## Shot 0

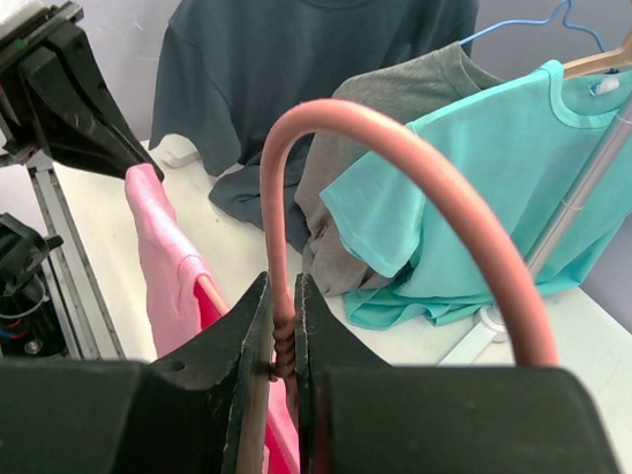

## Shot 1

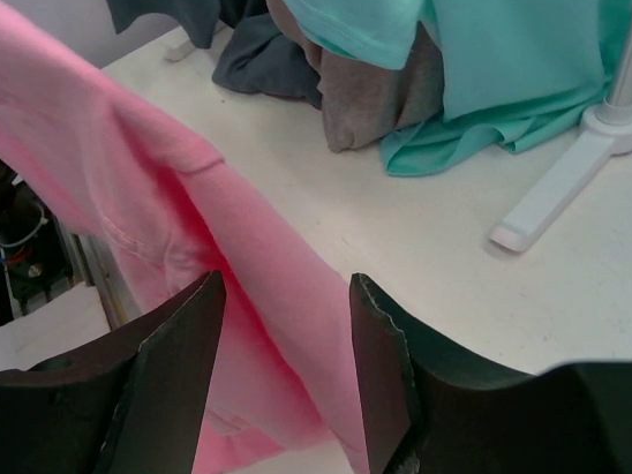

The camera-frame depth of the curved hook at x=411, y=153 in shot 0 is 6.3cm.
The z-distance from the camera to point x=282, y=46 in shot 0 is 62.3cm.
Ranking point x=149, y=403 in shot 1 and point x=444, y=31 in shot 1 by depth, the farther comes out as point x=444, y=31 in shot 1.
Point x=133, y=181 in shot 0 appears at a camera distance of 28.7cm.
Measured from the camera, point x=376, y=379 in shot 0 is 3.4cm away.
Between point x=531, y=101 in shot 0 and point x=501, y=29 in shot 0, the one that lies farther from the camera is point x=501, y=29 in shot 0.
